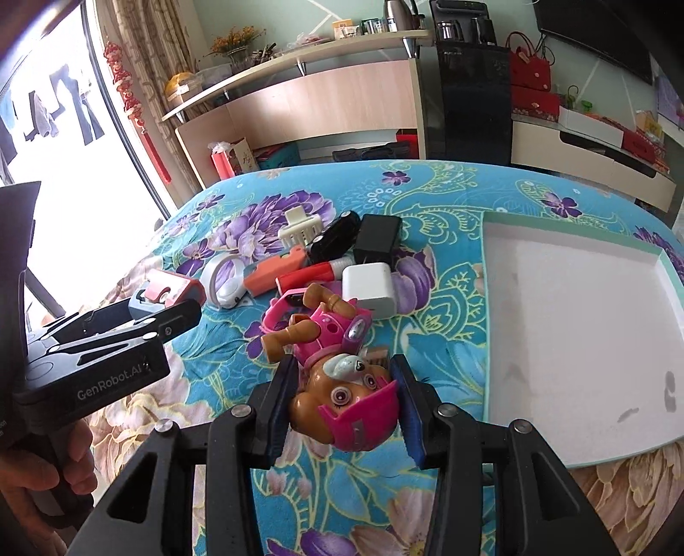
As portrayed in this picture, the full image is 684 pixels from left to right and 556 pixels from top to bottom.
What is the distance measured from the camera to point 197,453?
0.202ft

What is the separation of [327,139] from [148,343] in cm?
176.2

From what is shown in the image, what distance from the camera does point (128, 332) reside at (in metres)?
0.094

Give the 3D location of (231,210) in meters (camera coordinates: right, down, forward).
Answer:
(-0.189, -0.145, 0.408)

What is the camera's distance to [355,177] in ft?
1.227

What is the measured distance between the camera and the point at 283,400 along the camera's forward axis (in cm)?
8.7

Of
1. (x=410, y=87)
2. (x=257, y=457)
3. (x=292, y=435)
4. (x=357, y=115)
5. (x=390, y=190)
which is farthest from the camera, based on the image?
(x=357, y=115)

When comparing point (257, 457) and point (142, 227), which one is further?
point (142, 227)

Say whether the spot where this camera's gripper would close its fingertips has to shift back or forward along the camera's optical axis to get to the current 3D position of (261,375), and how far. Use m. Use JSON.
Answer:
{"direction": "forward", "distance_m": 0.066}

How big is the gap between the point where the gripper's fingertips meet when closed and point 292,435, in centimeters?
7.5

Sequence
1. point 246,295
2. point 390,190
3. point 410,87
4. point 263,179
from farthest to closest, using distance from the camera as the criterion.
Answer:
point 410,87 → point 263,179 → point 390,190 → point 246,295

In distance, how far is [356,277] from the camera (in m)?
0.214

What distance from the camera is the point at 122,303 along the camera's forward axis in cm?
15.3

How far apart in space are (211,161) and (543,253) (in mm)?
1620

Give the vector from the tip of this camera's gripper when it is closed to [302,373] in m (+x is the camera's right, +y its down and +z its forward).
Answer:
(-0.018, -0.001, -0.018)

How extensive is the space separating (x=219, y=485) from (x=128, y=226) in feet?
6.735

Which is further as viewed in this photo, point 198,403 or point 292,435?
point 198,403

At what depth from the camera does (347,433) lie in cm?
8.3

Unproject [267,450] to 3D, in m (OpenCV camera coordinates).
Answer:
(-0.021, 0.046, 0.064)

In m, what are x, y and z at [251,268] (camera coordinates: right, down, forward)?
(-0.094, -0.027, 0.262)

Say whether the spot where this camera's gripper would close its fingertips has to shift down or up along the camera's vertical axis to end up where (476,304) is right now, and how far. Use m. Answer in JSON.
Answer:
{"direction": "up", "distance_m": 0.028}

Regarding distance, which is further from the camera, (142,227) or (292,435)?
(142,227)

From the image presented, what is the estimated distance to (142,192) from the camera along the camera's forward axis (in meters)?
1.245

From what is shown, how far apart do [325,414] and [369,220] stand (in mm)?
207

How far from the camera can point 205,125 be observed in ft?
3.812

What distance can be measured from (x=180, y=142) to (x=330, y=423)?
164.3 centimetres

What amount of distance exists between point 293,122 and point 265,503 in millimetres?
1665
